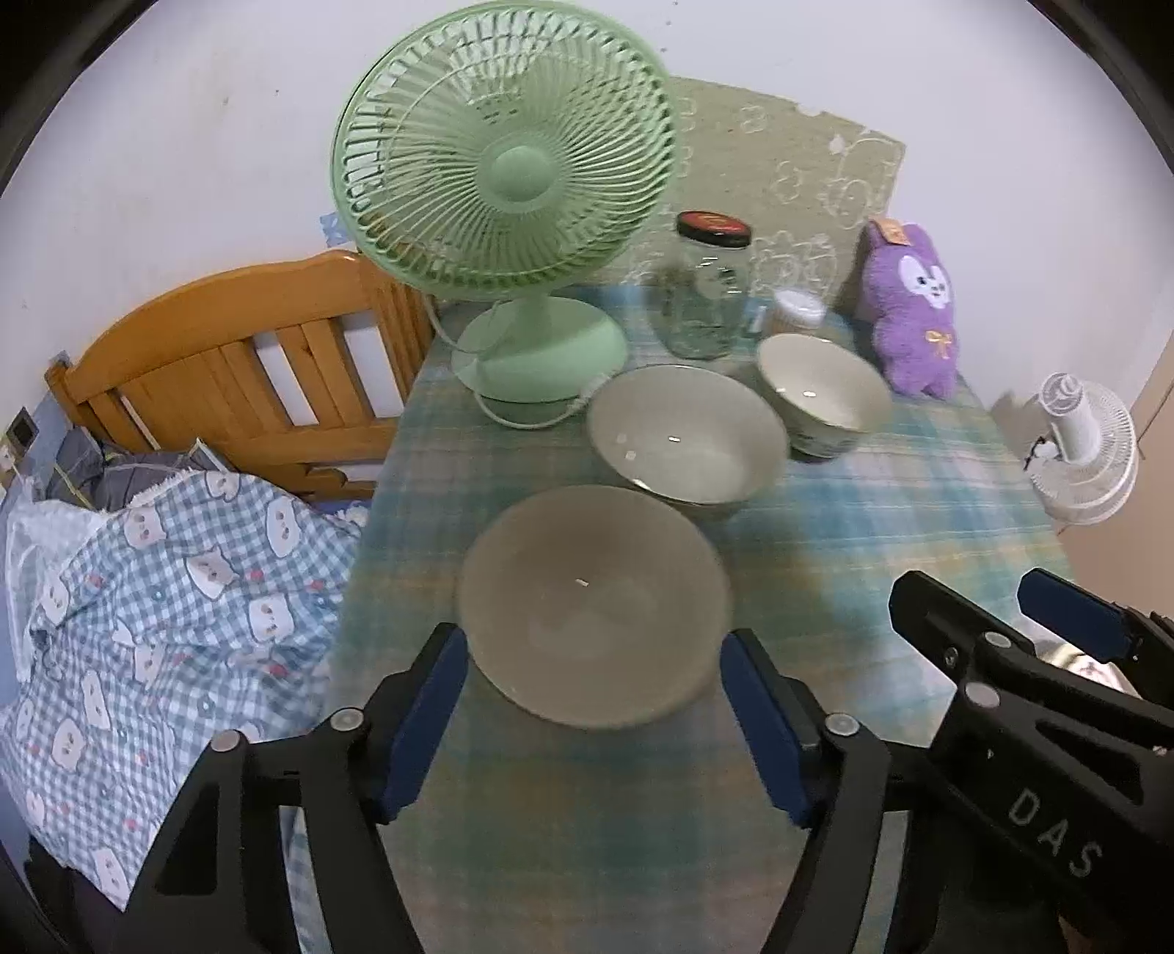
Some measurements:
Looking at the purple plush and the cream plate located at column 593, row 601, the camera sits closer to the cream plate.
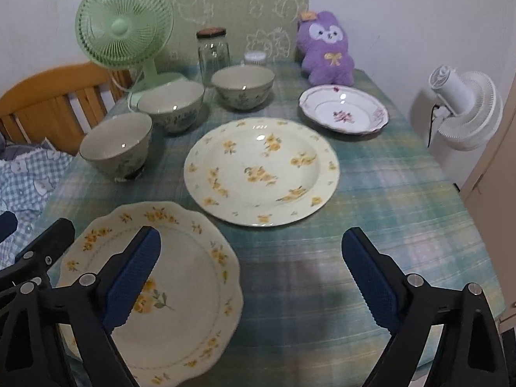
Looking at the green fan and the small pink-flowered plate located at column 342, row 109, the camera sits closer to the green fan.
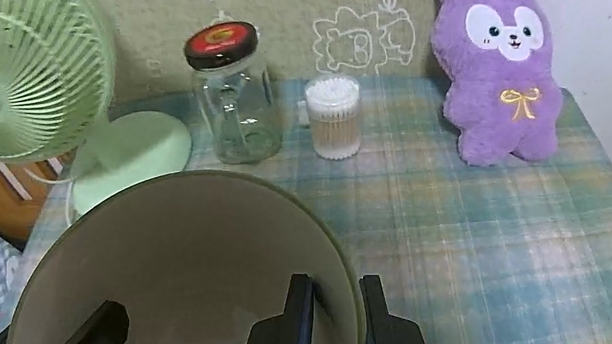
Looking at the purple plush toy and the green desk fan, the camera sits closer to the green desk fan.
